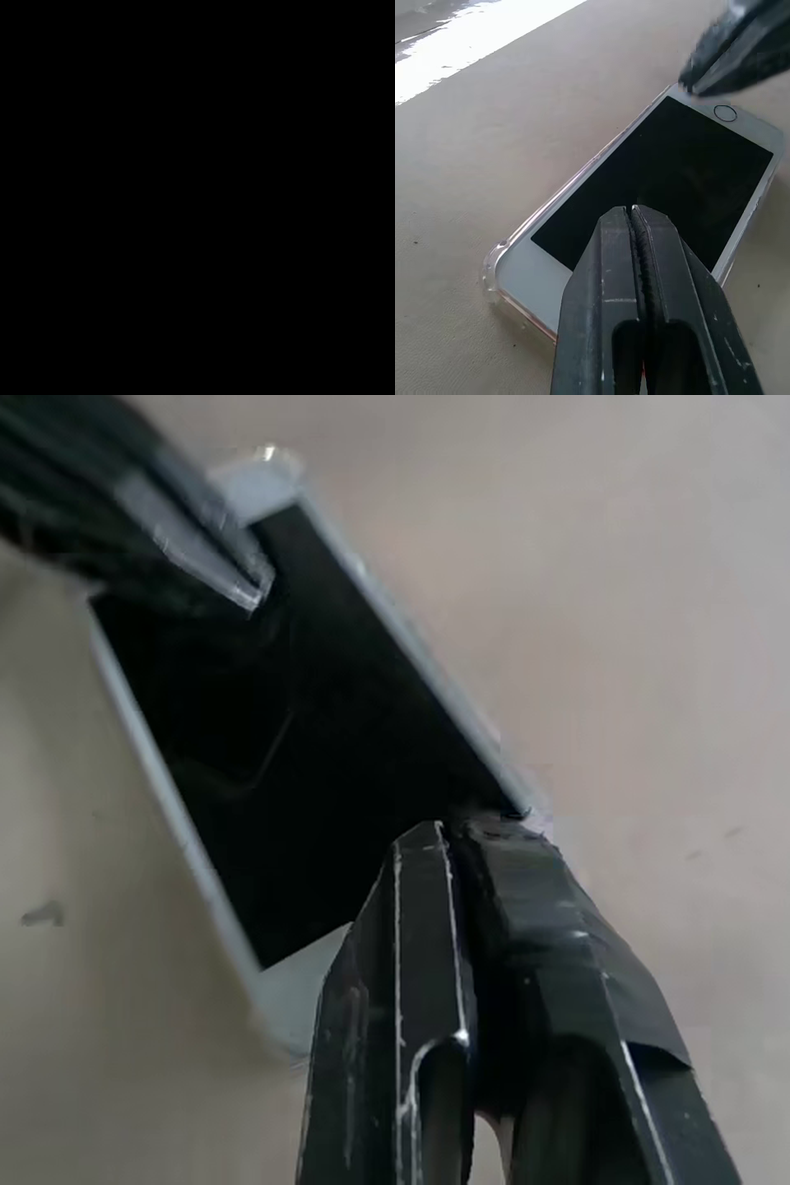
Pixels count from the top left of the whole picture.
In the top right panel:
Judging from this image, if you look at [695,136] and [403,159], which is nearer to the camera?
[403,159]

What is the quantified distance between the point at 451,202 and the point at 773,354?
0.374ft

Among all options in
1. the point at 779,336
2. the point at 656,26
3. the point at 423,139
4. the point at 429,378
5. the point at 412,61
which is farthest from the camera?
the point at 656,26

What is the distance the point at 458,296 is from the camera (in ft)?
0.305

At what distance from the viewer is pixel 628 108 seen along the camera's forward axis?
0.153 meters

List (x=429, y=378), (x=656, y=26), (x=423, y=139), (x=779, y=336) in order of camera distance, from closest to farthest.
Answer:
(x=429, y=378), (x=779, y=336), (x=423, y=139), (x=656, y=26)

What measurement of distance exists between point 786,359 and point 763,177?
0.073 meters

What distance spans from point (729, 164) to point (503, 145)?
0.094 meters

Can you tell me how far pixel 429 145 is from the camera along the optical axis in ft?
0.399

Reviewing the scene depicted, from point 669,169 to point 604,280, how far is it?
3.02 inches

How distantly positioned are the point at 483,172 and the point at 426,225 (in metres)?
0.027

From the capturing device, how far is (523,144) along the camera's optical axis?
12.9 cm

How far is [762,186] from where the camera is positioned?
0.135 m

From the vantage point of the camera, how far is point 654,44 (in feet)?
0.625

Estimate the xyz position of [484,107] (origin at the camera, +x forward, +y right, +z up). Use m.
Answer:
(0.138, -0.046, 0.038)

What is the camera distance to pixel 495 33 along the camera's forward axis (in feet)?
0.558

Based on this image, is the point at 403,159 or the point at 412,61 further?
the point at 412,61

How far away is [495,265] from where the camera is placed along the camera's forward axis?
0.309ft

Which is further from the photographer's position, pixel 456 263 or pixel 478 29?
pixel 478 29

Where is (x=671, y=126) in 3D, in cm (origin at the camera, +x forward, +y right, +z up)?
(14.1, 3.4, 3.1)

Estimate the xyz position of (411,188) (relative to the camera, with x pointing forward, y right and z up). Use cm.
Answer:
(11.0, -6.1, 0.3)

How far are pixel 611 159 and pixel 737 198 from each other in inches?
2.10

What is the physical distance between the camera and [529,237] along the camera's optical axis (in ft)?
0.327
